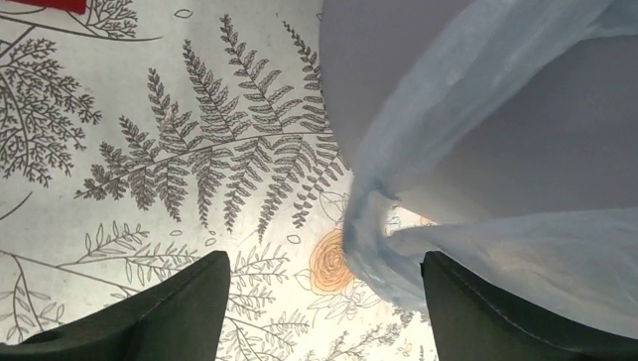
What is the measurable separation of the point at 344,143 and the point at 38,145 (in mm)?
131

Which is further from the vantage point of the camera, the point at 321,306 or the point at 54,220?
the point at 321,306

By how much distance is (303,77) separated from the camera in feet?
0.672

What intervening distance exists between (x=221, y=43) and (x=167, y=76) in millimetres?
27

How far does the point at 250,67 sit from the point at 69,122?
0.073 m

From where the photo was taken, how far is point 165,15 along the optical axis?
16.3 cm

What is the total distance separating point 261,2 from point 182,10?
0.035 meters

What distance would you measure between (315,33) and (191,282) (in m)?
0.137

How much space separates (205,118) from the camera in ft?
0.590

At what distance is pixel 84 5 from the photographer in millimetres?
145

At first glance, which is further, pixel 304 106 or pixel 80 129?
pixel 304 106

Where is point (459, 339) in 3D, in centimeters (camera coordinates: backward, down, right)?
(-10.6, 4.1, 3.6)

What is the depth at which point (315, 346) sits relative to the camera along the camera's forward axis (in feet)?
0.814

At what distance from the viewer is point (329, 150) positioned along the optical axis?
8.79 inches

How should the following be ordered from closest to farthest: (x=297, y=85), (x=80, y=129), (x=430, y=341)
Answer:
(x=80, y=129)
(x=297, y=85)
(x=430, y=341)

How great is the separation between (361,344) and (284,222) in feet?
0.373

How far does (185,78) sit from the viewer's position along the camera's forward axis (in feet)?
0.563

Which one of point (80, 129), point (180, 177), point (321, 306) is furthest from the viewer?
point (321, 306)

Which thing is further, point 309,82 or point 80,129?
point 309,82

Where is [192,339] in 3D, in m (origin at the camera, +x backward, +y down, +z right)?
(-0.109, 0.041, -0.032)

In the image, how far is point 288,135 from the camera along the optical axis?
0.206m

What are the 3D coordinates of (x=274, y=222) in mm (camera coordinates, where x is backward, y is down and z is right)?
(-212, 21, -22)

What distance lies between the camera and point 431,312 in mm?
137
